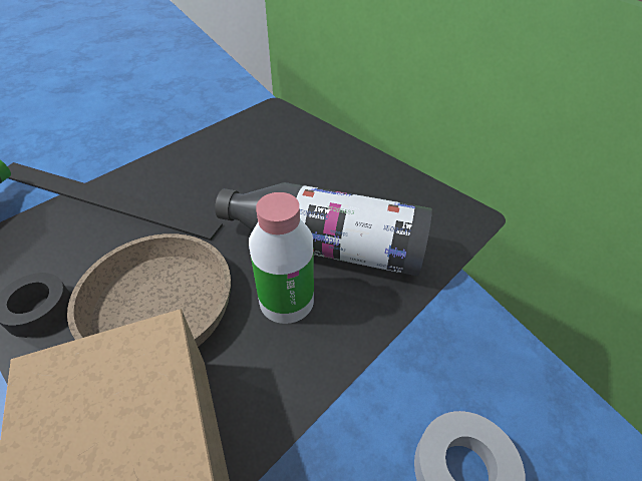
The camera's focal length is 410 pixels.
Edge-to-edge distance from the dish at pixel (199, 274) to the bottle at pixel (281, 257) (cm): 2.2
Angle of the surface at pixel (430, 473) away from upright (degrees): 90
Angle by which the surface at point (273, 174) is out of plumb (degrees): 90
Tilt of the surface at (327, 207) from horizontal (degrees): 18
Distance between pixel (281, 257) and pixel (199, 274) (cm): 12.6
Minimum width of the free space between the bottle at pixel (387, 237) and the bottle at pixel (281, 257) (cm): 1.7
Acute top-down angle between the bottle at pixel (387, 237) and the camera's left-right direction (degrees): 15
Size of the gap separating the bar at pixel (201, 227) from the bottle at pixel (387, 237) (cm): 1.4
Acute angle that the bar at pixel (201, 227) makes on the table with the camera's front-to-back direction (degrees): 69
